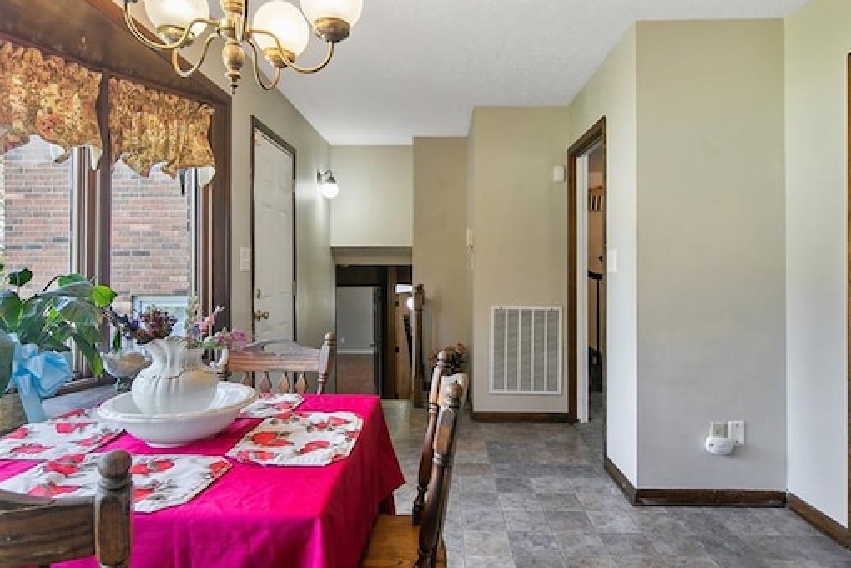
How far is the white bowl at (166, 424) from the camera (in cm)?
122.5
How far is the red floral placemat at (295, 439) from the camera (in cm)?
130.1
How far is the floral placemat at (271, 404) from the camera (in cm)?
164.1
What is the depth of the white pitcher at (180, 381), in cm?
127.9
